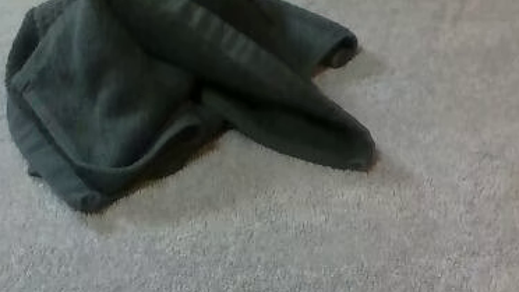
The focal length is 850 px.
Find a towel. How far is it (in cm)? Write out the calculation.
Pixel: (161, 66)
Edge pixels: (6, 94), (356, 40)
Size in pixels = √((356 − 6)² + (94 − 40)²) = 354 px
Actual size ≈ 22.9 cm
Depth = focal length × actual size ÷ size in pixels = 850 × 22.9 ÷ 354 = 55.0 cm
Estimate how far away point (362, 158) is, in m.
0.485
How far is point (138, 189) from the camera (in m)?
0.496
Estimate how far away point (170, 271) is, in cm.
44.8
